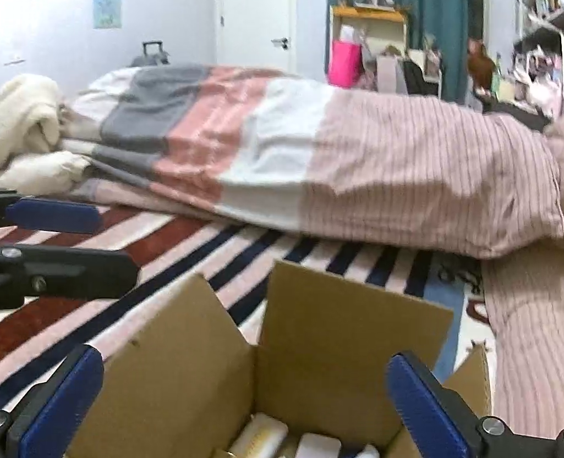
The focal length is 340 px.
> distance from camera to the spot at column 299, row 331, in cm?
23.4 cm from the camera.
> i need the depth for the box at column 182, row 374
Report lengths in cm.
18.7 cm or so.
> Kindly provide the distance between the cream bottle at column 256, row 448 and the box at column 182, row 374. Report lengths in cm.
About 11.8 cm apart.
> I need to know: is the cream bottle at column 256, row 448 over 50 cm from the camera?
No.
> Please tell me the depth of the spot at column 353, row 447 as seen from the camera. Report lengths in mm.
Approximately 251 mm.
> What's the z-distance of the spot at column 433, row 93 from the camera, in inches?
Around 89.5 in.
